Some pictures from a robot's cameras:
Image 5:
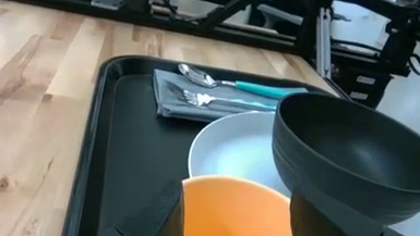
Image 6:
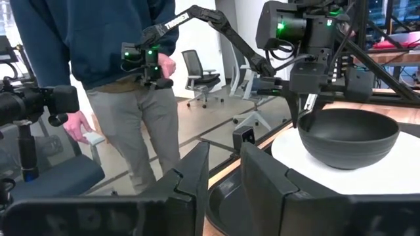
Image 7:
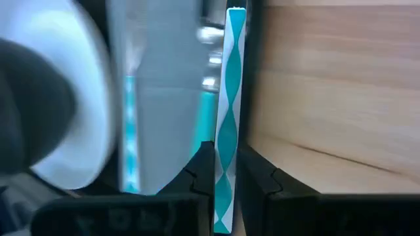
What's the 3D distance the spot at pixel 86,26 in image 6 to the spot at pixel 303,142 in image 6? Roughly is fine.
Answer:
around 26 inches
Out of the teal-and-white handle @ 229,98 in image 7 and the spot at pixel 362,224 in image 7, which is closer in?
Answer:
the spot at pixel 362,224 in image 7
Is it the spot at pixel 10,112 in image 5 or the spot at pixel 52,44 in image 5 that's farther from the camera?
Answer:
the spot at pixel 52,44 in image 5
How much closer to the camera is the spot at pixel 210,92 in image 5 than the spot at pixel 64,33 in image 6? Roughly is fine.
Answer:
6 inches
